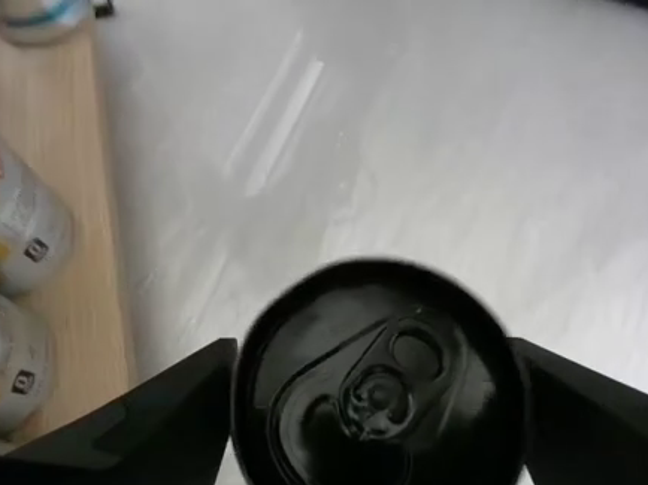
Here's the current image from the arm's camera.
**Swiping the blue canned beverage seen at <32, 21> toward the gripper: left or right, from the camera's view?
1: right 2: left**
1

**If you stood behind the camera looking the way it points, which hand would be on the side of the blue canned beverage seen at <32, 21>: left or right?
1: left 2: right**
1

